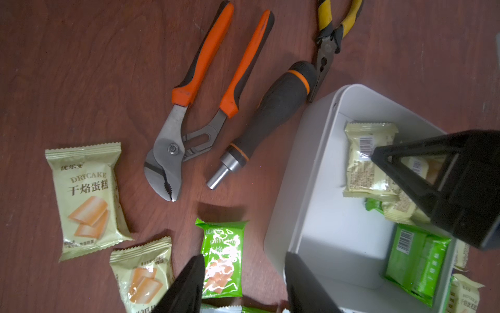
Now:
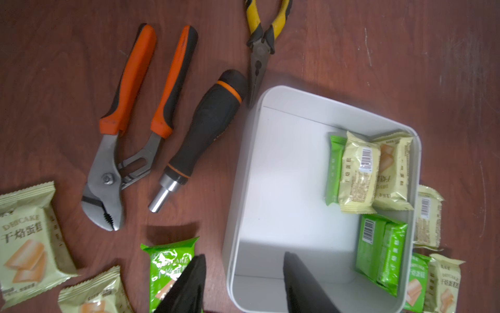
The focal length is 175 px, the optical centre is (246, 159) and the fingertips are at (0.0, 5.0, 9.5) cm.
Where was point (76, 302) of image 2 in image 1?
[128, 265]
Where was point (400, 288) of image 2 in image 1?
[435, 300]
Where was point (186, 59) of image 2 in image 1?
[261, 43]
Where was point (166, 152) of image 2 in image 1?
[225, 133]
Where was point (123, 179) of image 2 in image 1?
[185, 151]
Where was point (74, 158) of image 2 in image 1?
[139, 123]
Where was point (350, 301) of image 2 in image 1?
[379, 306]
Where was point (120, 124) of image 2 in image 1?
[192, 96]
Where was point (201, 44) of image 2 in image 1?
[272, 32]
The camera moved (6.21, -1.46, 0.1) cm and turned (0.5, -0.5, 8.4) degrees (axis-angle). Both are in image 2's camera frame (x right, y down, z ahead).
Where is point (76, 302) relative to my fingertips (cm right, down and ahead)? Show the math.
Match in image 1: (128, 265)
Lens distortion: small
Without the rotation = (128, 265) rotated by (-0.5, 0.5, -8.4) degrees = (146, 283)
Shift in x = 146 - 76 = 70 px
Pixels from centre = 146 - 246 = -100 px
Depth = (focal length * move right - pixels from centre * move ahead) / shift = (175 * 6.21 - (-100) * 0.1) / 70 = (1086.75 - (-10)) / 70 = 1096.75 / 70 = 15.7 cm
Right of the camera ~ -15.4 cm
Down from the camera ~ 12.0 cm
From the fingertips = (right, down, depth) - fingertips = (-15.4, 12.0, 15.7) - (0.0, 5.0, 9.5) = (-15.4, 7.0, 6.2) cm
Between the fingers? no
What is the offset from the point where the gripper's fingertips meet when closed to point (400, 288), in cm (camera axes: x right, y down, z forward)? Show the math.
Match in image 1: (435, 300)
Lens distortion: small
Without the rotation = (435, 300) rotated by (-0.5, 0.5, -8.4) degrees = (459, 274)
Shift in x = 459 - 400 = 59 px
Pixels from centre = 459 - 246 = 213 px
Depth = (focal length * move right - pixels from centre * move ahead) / shift = (175 * 6.21 - 213 * 0.1) / 59 = (1086.75 - 21.3) / 59 = 1065.45 / 59 = 18.1 cm
Right of the camera ~ 16.0 cm
Down from the camera ~ 12.5 cm
From the fingertips = (right, down, depth) - fingertips = (16.0, 12.5, 18.1) - (0.0, 5.0, 9.5) = (16.0, 7.5, 8.6) cm
Between the fingers? no
